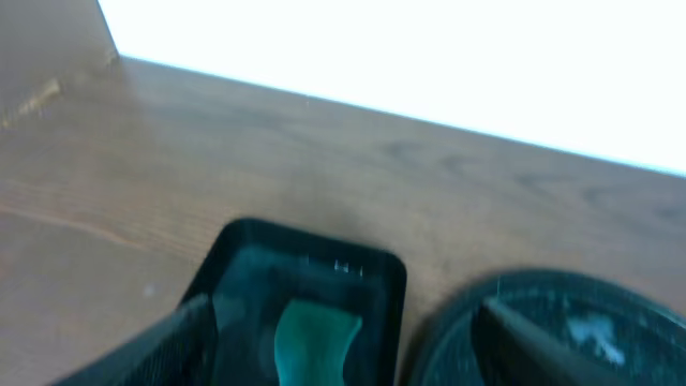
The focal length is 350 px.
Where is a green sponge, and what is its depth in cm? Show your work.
Pixel: (317, 328)
Edges: (275, 338), (345, 356)
Apparent span = sqrt((345 - 275)^2 + (356 - 338)^2) = 72 px
Actual span: about 6.1 cm
Distance = focal length * actual span / apparent span = 350 * 6.1 / 72 = 29.7 cm
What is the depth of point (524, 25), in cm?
44.8
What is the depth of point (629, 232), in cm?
45.2
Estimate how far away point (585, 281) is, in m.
0.375
